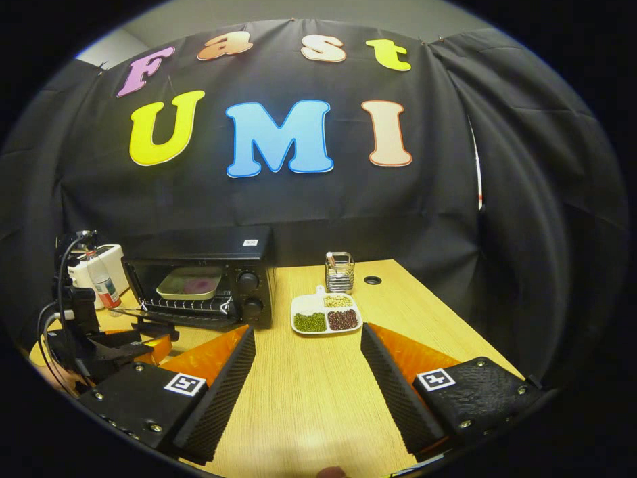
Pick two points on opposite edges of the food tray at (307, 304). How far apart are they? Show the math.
True size ≈ 16.1 cm
Opposite edges: (290, 311), (358, 308)
Size in the image = √((358 - 290)² + (311 - 308)²) = 68 px
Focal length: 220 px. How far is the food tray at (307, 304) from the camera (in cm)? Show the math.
Depth = focal length × true size / size in the image = 220 × 16.1 / 68 = 52.1 cm
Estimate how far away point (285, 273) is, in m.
0.722
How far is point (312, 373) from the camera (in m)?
0.306
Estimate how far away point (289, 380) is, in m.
0.291
